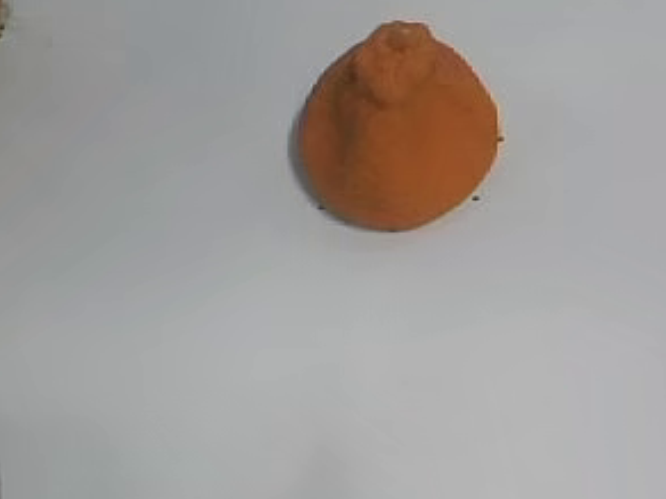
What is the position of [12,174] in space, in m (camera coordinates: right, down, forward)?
(-0.135, -0.032, 0.507)

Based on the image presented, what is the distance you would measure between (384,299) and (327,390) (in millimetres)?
45

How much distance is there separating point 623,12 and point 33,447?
0.333m

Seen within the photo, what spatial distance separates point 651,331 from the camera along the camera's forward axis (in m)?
0.427

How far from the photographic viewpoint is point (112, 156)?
0.510 meters

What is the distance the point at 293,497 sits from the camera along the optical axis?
1.295ft

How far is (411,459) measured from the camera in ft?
1.315

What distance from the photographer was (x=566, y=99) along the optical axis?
514mm

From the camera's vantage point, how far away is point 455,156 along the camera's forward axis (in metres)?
0.452

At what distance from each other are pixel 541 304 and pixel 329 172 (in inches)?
3.88

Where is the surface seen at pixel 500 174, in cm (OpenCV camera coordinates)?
(7.0, -3.1, 48.6)

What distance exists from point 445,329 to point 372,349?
0.093ft

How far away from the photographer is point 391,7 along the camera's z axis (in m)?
0.568

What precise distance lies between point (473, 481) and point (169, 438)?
0.105m

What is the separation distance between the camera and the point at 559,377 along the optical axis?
0.417 meters

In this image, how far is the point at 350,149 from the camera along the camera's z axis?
45.1cm

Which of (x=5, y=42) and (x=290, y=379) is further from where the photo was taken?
(x=5, y=42)

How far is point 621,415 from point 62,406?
0.195 meters

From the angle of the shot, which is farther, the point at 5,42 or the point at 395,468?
the point at 5,42

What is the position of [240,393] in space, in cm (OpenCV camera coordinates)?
(-3.2, 5.1, 42.4)
